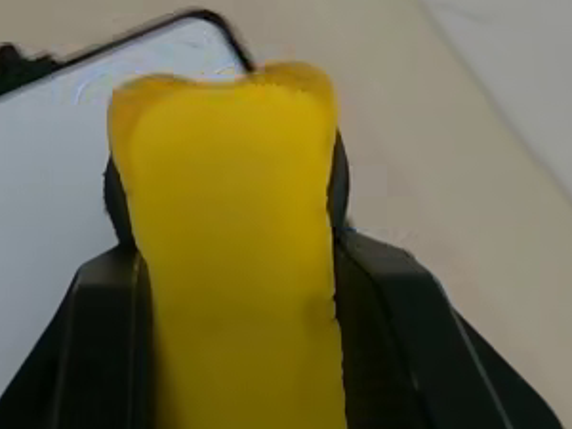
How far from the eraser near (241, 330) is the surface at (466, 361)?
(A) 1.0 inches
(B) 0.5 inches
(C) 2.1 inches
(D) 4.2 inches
(A) 1.0 inches

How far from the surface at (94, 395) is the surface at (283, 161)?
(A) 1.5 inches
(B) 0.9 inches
(A) 1.5 inches

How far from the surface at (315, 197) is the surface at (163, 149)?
0.7 inches

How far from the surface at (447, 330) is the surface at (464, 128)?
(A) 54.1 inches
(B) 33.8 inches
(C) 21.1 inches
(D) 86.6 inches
(C) 21.1 inches

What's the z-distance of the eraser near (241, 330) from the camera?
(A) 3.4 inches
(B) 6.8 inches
(A) 3.4 inches

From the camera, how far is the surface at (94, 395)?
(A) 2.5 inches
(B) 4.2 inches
(A) 2.5 inches

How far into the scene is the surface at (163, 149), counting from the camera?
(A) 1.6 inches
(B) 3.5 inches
(B) 3.5 inches

